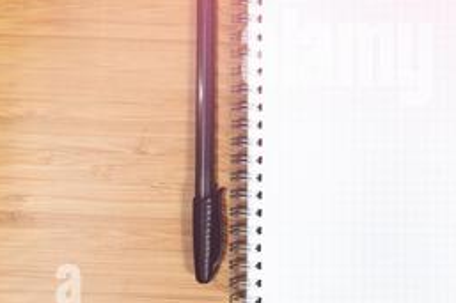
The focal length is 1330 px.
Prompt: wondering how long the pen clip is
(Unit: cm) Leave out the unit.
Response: 4.2

